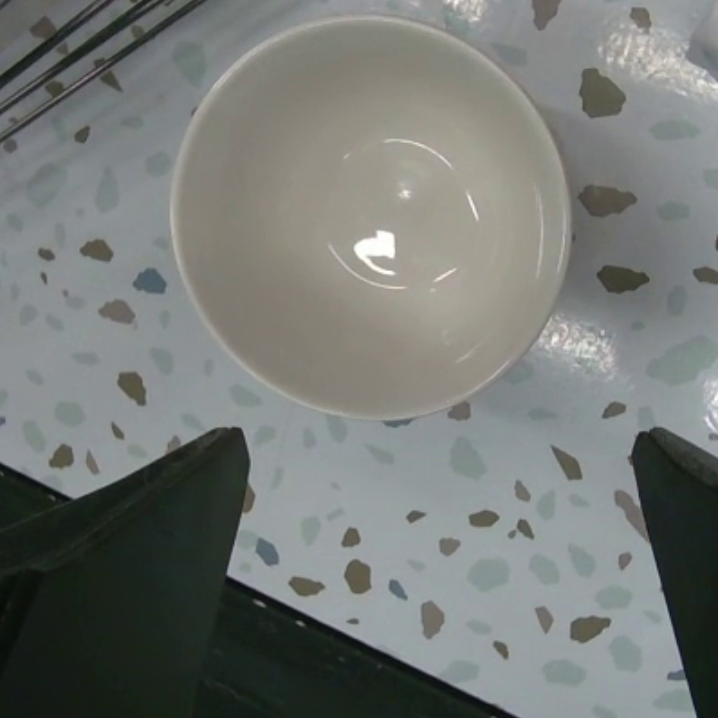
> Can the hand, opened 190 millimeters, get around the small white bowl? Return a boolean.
True
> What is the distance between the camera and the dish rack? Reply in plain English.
Maybe 314 millimeters.
